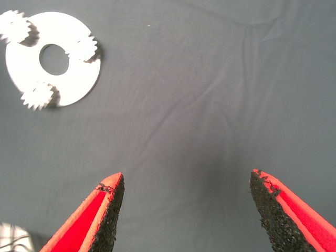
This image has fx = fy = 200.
closer: the spot at pixel (114, 237) or the plate at (78, 79) = the spot at pixel (114, 237)
closer: the spot at pixel (258, 192) or the spot at pixel (26, 52) = the spot at pixel (258, 192)
the spot at pixel (237, 88) depth estimate = 0.343 m
measured depth of the spot at pixel (287, 8) = 0.342 m
the spot at pixel (231, 101) depth (from camera) = 0.344 m
